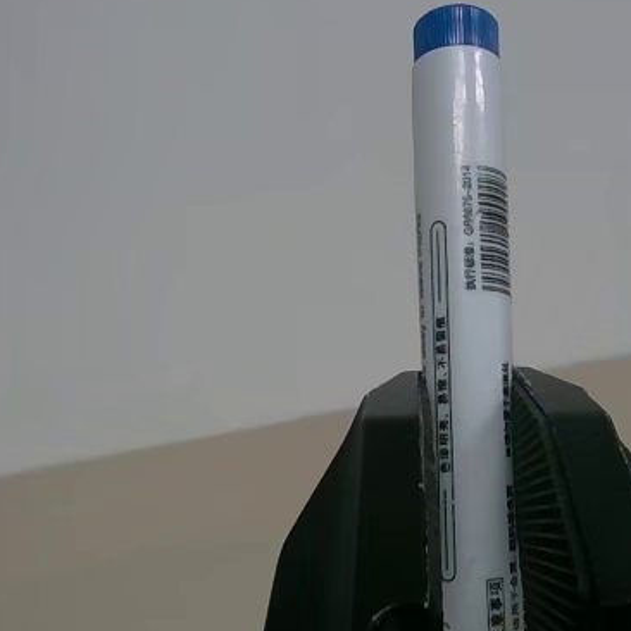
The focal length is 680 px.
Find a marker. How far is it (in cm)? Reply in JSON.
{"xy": [462, 314], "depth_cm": 9.4}
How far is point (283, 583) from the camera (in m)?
0.062
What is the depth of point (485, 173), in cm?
9.7
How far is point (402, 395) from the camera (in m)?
0.085
